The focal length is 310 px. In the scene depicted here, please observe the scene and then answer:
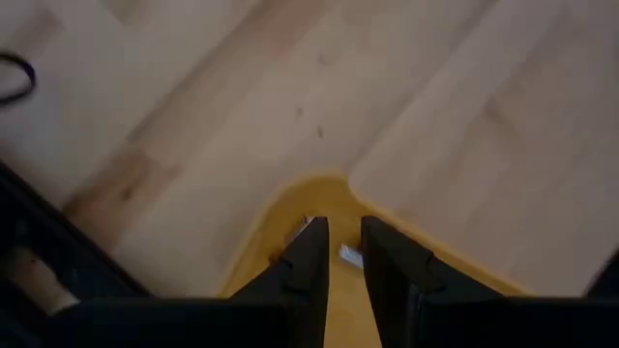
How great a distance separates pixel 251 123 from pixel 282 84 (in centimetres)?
3.8

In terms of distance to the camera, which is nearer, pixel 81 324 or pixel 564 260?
pixel 81 324

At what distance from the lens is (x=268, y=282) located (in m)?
0.063

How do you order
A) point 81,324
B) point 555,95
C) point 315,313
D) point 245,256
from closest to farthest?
point 81,324 → point 315,313 → point 245,256 → point 555,95

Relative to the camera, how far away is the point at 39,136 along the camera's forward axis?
22.3cm

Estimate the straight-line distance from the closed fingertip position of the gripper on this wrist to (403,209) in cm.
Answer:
13.8

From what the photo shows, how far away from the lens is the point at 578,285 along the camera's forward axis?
0.778ft

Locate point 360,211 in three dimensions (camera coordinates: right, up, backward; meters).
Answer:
(0.036, -0.025, -0.231)

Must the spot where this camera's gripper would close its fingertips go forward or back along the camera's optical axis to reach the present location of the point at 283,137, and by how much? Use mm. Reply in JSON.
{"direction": "forward", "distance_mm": 123}

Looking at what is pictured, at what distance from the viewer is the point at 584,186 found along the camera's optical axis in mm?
243

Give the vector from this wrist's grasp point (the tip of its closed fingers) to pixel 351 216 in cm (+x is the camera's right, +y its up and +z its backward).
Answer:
(1.9, -1.0, -12.0)

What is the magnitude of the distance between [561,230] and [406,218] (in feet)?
0.404

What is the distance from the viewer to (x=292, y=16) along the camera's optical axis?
24.0 cm

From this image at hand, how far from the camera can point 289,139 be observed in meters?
0.233

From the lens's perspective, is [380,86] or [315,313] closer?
[315,313]

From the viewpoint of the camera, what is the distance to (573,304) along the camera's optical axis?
1.35 inches

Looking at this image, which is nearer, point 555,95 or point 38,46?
point 38,46

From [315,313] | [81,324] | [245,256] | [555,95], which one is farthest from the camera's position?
[555,95]

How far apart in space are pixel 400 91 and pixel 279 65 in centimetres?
9.5

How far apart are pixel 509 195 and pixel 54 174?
0.337m

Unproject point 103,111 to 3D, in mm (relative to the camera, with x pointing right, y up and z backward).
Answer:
(-152, 48, -227)

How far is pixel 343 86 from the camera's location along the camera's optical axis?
0.782 feet

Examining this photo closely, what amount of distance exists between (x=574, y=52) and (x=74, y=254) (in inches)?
15.71

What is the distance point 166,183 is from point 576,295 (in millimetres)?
319

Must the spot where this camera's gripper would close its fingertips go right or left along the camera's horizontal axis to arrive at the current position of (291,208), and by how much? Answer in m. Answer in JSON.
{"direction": "left", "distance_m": 0.025}

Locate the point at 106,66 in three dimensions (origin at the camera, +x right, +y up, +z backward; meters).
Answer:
(-0.151, 0.082, -0.229)

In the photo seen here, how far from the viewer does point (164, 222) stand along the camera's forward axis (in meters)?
0.224
